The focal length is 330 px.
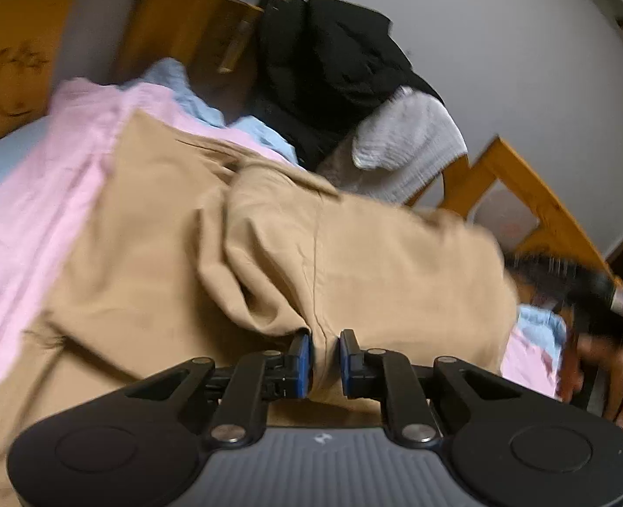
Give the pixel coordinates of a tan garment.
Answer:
(320,263)

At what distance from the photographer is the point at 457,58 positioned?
1.607 metres

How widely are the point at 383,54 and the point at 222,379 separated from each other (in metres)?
0.761

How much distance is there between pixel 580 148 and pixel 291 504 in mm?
2724

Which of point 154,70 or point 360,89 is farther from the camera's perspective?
point 360,89

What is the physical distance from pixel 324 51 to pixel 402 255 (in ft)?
1.933

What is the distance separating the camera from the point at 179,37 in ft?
1.210

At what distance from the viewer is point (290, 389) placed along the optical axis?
3.71 inches

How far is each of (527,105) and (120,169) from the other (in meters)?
2.325

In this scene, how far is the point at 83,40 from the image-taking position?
0.803ft

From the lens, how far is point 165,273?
8.18 inches

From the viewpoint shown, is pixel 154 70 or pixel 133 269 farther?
pixel 154 70

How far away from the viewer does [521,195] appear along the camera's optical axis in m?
0.467

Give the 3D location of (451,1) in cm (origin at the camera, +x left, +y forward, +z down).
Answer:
(-83.6, 140.1, -153.9)

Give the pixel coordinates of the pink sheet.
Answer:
(23,227)

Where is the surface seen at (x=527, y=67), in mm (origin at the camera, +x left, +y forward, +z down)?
(-1387, 1512, -1216)

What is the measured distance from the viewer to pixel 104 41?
0.285 metres

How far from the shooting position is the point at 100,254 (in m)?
0.180

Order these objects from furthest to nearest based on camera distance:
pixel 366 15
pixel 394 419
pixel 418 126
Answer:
pixel 418 126
pixel 366 15
pixel 394 419
